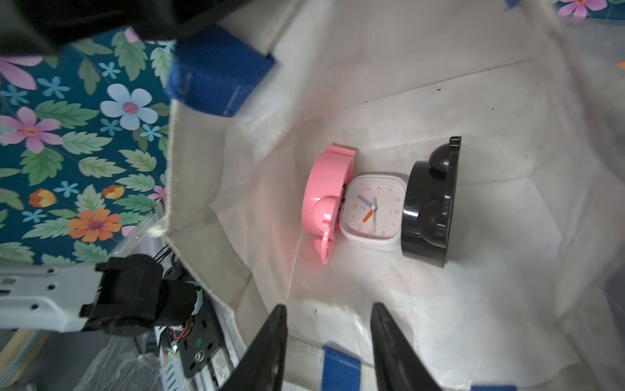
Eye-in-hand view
1. If the image were flipped so that left becomes right, which side of the pink clock at pixel (326, 203) would the black clock at pixel (429, 210) be on, right or left?
left
2. Would a gripper moving from the black clock at pixel (429, 210) to the pink clock at pixel (326, 203) need to go leftward in the frame?
yes
